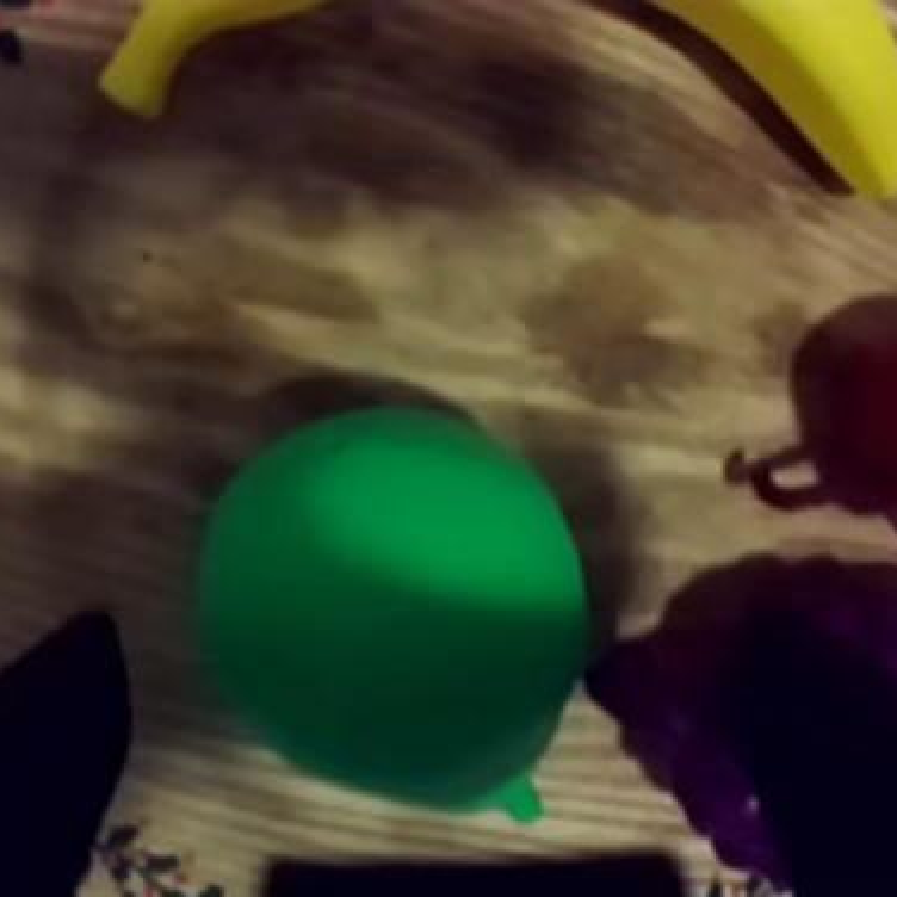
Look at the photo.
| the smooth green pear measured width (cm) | 6 |
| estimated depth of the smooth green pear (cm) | 13 |
